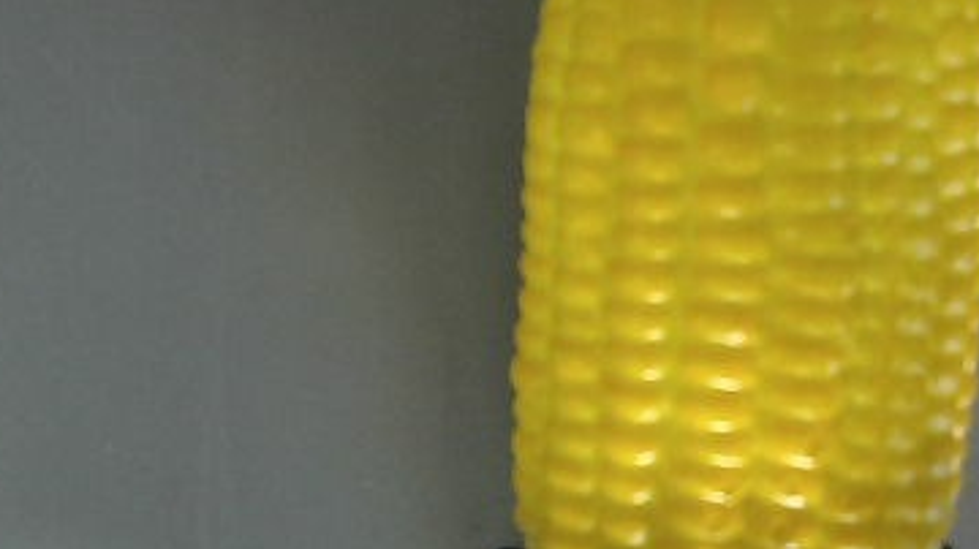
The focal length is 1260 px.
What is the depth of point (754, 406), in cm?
12.5
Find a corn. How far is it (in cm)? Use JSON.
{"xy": [765, 99], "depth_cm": 12.3}
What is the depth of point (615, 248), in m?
0.126
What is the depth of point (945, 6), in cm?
12.6
